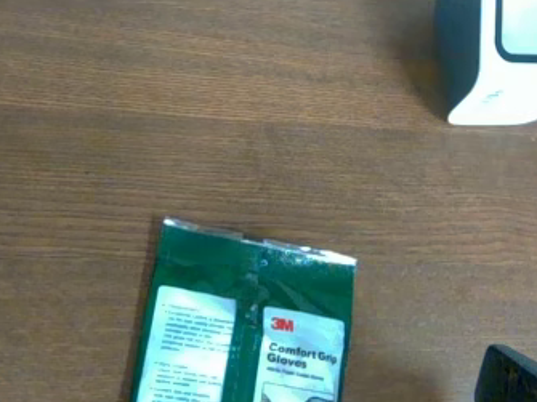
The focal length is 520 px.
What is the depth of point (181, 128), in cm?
37.4
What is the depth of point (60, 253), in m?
0.335
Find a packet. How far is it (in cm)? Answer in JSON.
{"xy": [246, 332], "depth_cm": 34.1}
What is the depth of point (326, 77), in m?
0.409
